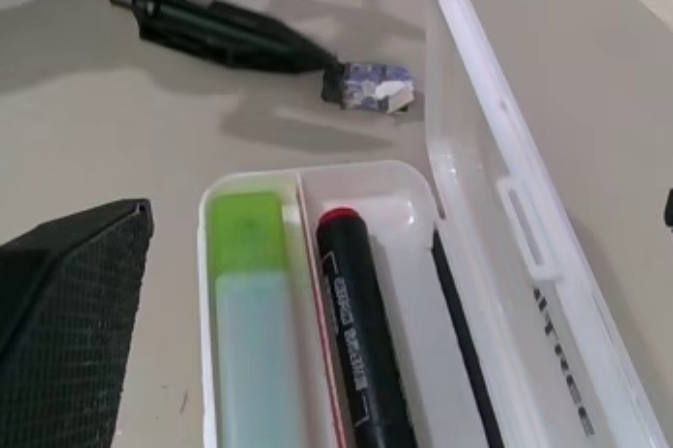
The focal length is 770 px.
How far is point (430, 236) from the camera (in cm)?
27.9
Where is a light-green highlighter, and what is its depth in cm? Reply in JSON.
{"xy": [256, 360], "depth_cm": 24.1}
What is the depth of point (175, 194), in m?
0.284
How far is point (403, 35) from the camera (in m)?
0.351
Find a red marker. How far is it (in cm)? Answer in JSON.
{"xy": [370, 396], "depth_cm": 22.9}
